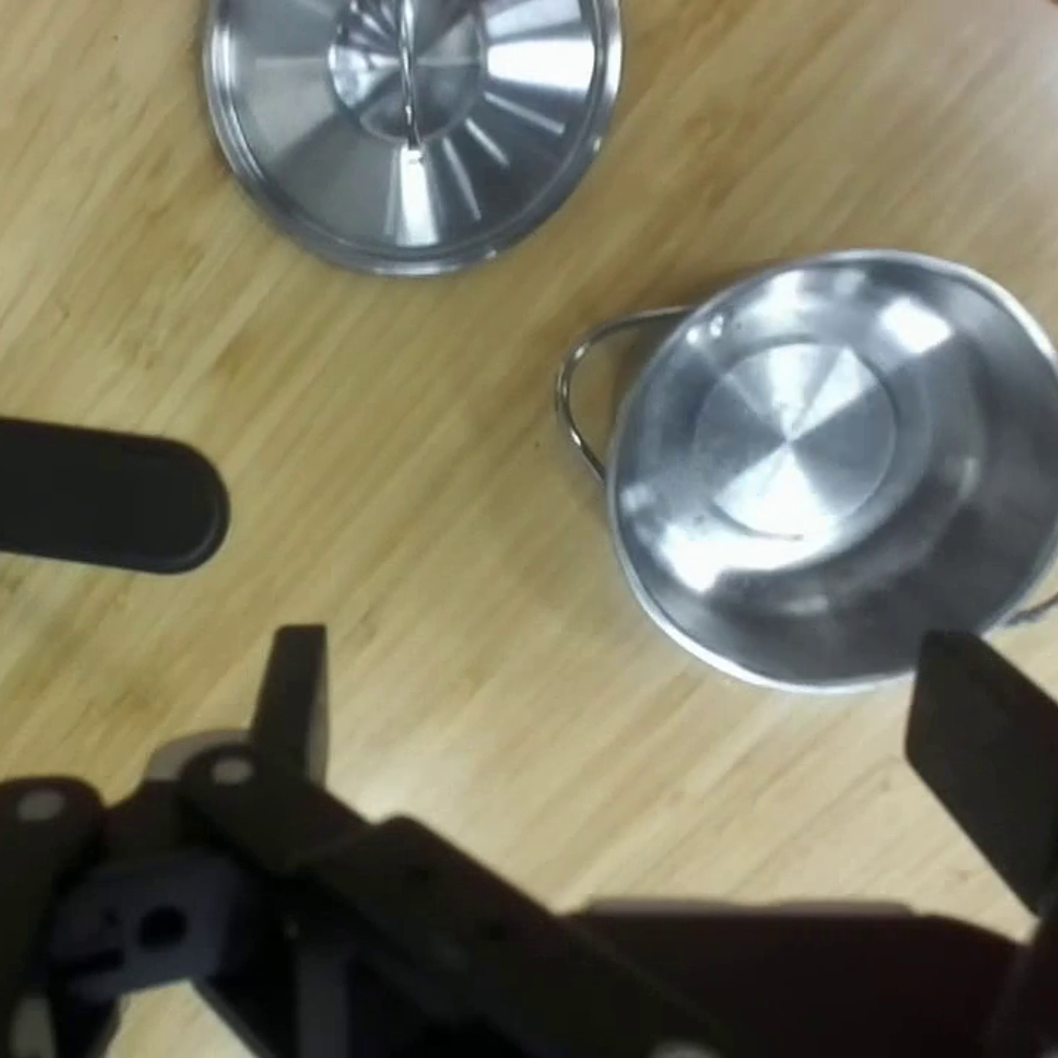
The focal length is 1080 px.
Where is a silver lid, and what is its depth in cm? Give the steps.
Pixel: (410, 112)
Edges: (218, 137), (603, 137)
Apparent size = 603 - 218 = 385 px
Actual size ≈ 11.4 cm
Depth = focal length · actual size / apparent size = 1080 · 11.4 / 385 = 32.0 cm
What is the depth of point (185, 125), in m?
0.330
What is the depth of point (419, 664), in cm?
37.1
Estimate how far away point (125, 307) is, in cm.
34.9
